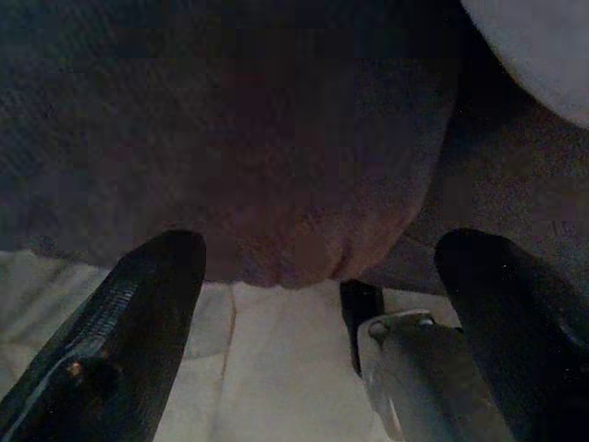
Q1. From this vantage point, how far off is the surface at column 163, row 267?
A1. Approx. 0.076 metres.

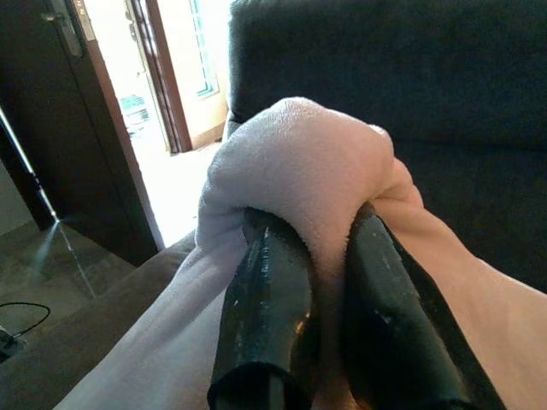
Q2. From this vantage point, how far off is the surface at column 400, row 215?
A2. Approx. 0.107 metres.

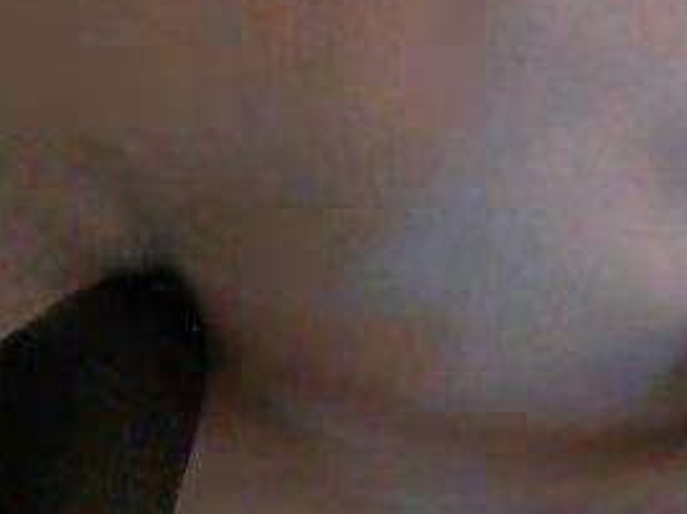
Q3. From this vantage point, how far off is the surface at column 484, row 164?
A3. Approx. 0.075 metres.

